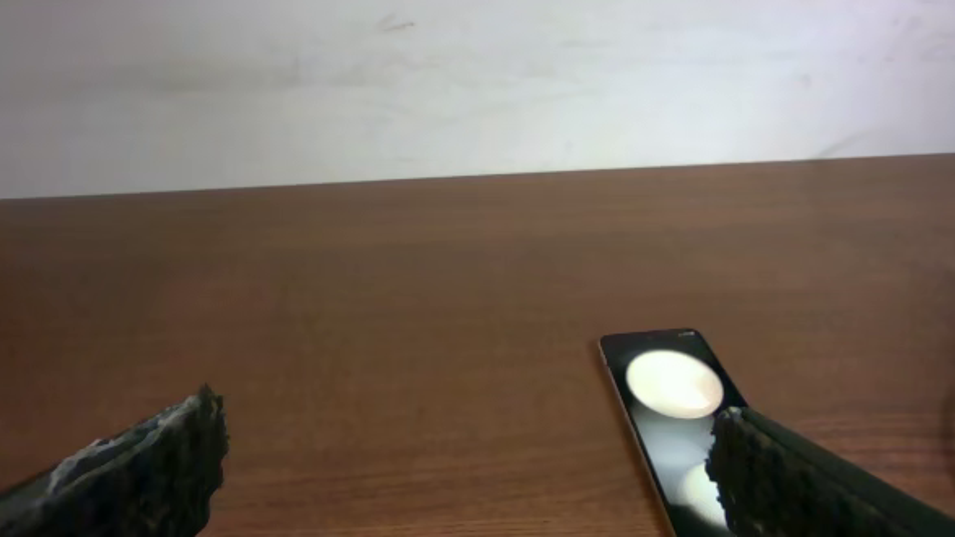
gripper lateral delta to the phone: right by 119 mm
gripper advance to level with the phone: 184 mm
